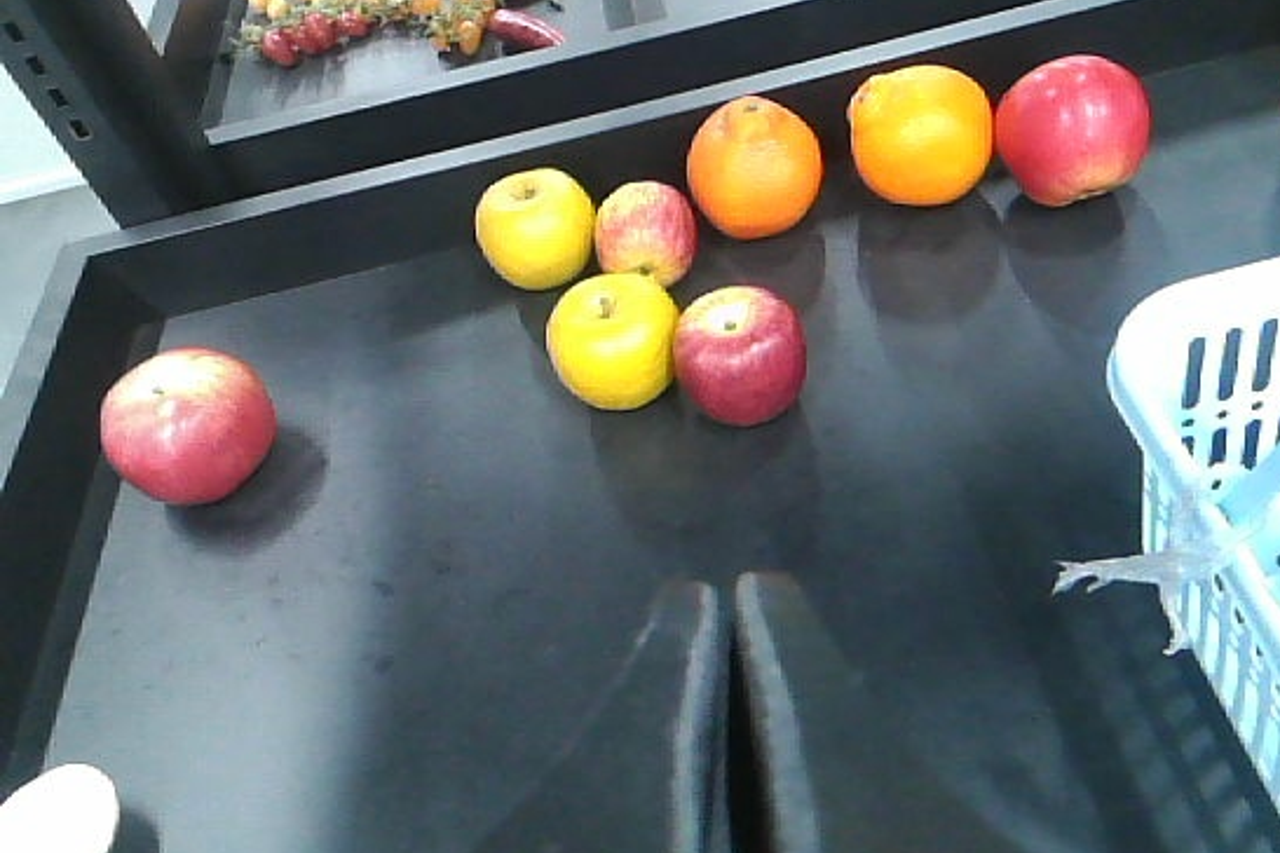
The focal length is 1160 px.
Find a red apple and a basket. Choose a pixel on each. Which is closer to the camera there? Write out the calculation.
Red apple: pixel (191, 418), depth ≈ 66.5 cm
Basket: pixel (1248, 399), depth ≈ 53.7 cm
Compare the depths: 53.7 < 66.5
Closer to the camera: basket
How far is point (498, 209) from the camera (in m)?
0.763
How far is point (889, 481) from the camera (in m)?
0.636
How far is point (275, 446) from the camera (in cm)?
73.8
